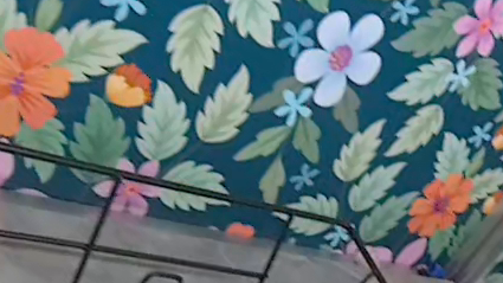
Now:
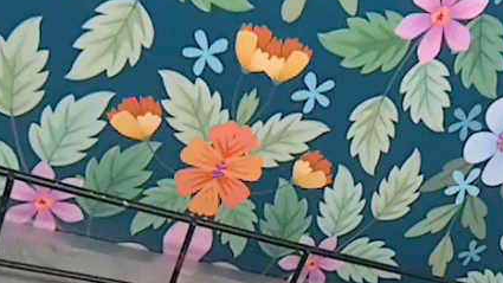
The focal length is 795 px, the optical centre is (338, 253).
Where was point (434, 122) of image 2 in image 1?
[263, 36]
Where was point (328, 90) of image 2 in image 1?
out of view
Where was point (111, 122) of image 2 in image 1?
out of view
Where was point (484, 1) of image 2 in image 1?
out of view
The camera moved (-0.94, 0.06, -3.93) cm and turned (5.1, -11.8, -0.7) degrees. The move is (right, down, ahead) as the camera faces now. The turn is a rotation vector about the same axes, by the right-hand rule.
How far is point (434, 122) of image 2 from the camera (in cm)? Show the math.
In image 1: (263, 36)
Lens distortion: small, but non-square pixels can throw off triangulation
Estimated depth ≈ 69.7 cm
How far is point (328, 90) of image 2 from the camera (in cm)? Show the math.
In image 1: out of view, so can't triangulate
Estimated depth ≈ 64.2 cm
